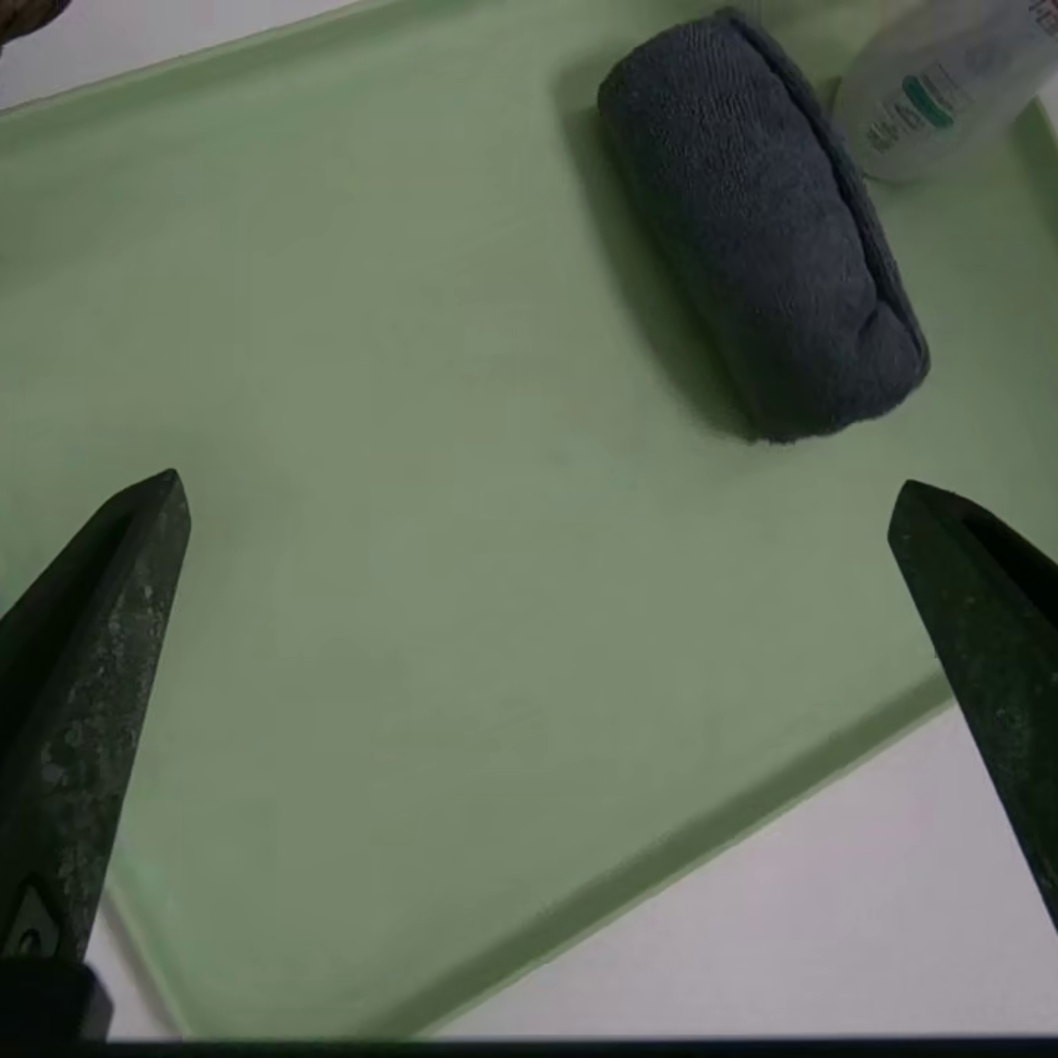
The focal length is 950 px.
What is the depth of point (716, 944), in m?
0.289
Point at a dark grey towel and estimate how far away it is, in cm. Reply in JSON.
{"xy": [741, 178], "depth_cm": 26.0}
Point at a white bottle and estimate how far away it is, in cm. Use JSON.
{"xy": [944, 78], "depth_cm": 27.2}
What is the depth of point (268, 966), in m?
0.253
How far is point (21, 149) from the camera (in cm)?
25.3
